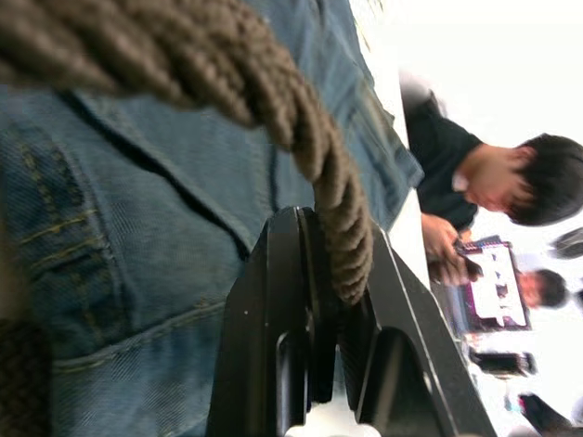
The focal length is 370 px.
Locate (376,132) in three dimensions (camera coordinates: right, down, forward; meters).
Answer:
(0.100, -0.102, 0.432)

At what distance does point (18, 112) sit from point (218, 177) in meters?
0.090

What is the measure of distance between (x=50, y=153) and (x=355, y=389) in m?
0.105

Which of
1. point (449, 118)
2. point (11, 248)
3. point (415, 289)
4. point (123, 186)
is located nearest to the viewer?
point (415, 289)

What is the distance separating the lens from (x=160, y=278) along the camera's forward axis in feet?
0.413

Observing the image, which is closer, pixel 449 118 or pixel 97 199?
pixel 97 199

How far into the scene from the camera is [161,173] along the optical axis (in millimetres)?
144

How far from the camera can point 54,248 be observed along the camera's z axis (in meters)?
0.102

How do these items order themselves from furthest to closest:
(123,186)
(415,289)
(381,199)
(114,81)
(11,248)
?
(381,199), (123,186), (11,248), (415,289), (114,81)

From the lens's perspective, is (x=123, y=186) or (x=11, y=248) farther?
(x=123, y=186)

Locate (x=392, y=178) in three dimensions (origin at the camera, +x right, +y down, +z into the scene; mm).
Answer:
(126, -50, 460)

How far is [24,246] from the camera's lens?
9.8 cm

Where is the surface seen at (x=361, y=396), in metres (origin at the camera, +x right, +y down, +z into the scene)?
(0.012, 0.031, 0.063)

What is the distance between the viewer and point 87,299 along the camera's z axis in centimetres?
10.6

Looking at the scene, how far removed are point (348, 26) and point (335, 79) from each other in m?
0.165

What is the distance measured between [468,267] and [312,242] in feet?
3.121

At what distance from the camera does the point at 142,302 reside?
11.8 cm

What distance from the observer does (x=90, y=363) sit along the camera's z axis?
4.02 inches

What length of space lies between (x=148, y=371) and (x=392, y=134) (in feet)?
1.356

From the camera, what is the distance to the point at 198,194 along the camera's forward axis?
0.526ft

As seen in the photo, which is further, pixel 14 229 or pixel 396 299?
pixel 14 229

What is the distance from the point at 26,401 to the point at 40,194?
0.178 ft

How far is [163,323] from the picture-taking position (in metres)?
0.124
